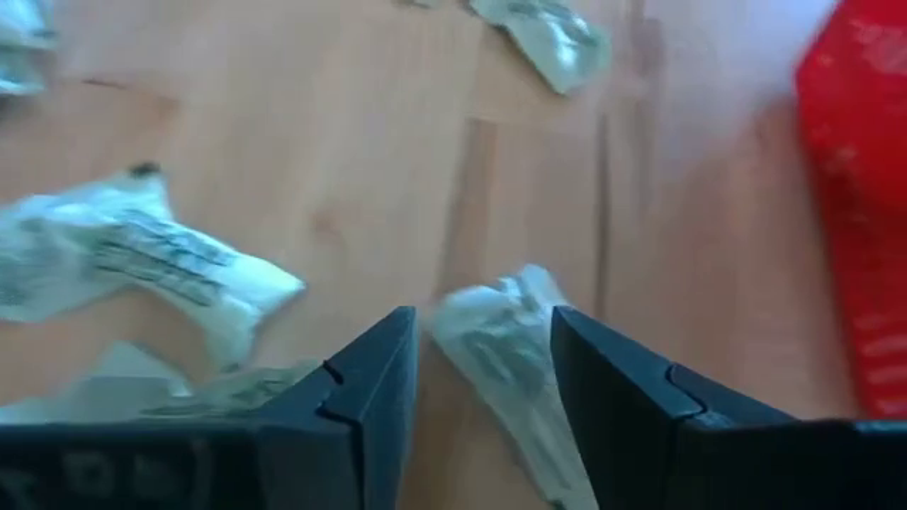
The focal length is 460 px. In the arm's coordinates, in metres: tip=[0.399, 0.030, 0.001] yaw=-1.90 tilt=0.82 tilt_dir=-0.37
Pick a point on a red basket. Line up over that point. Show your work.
Red basket: pixel (852, 72)
Going straight down, the gripper lands at: (493, 335)
Error right in the image ≈ 0.105 m
Error up in the image ≈ 0.074 m
Image right, in the arm's axes = (cos(yaw), sin(yaw)) = (cos(-1.90), sin(-1.90)) = (-0.323, -0.946)
Image up, in the arm's axes = (-sin(yaw), cos(yaw)) = (0.946, -0.323)
Move = error right · image right + error up · image up = 0.105 · (-0.323, -0.946) + 0.074 · (0.946, -0.323) = (0.036, -0.123) m
Goal = tip + move = (0.399, 0.030) + (0.036, -0.123) = (0.435, -0.093) m
Distance to move = √(0.036² + (-0.123)²) = 0.128 m
Lined up already (within 0.02 m)? 0.128 ≥ 0.02, so no
